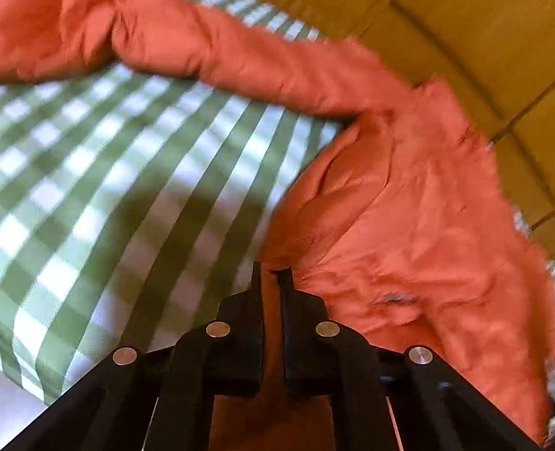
Measured from the camera, the green-and-white checked cloth seen at (68, 185) is 125 mm away.
Between the spot at (110, 115) and the spot at (33, 150), the object deeper in the scene is the spot at (110, 115).
Seen from the camera, the spot at (125, 114) lies at a depth of 162 mm.
Along the optical axis, the spot at (149, 119) lies beyond the spot at (125, 315) by 53 mm.
The actual distance between the green-and-white checked cloth seen at (68, 185) and the spot at (33, 150) is close to 34 mm.
The distance from the spot at (125, 114) to the spot at (371, 389) is 189 mm.
